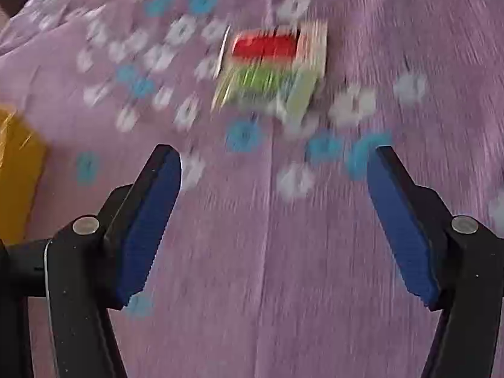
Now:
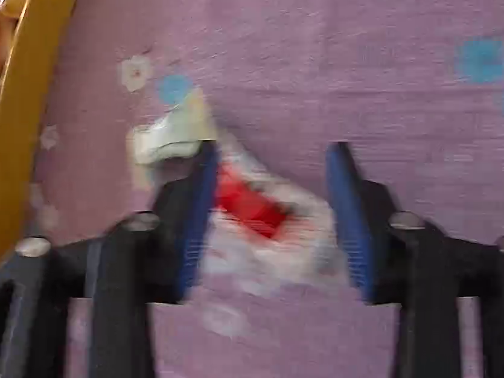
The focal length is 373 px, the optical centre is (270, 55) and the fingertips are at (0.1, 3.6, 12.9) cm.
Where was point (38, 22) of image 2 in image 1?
out of view
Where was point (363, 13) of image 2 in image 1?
[302, 240]
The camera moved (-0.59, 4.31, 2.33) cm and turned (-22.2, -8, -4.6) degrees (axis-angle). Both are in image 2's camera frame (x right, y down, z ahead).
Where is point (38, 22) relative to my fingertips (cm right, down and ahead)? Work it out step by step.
Match in image 1: out of view, so can't triangulate
Depth by eye: about 22.7 cm
Right of the camera: about -16.5 cm
Down from the camera: about -2.3 cm
Offset = (right, down, depth) - fingertips = (-16.5, -2.3, 22.7) - (0.1, 3.6, 12.9) = (-16.6, -5.9, 9.8) cm
Between the fingers? no
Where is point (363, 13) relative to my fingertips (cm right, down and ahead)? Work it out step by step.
Match in image 1: (302, 240)
Lens distortion: too large to triangulate
Depth by eye: about 16.6 cm
Right of the camera = (x - centre x) * depth / focal length = (363 - 270) * 16.6 / 373 = 4.1 cm
Down from the camera = (y - centre y) * depth / focal length = (13 - 55) * 16.6 / 373 = -1.9 cm
Offset = (right, down, depth) - fingertips = (4.1, -1.9, 16.6) - (0.1, 3.6, 12.9) = (4.0, -5.5, 3.7) cm
Between the fingers? no
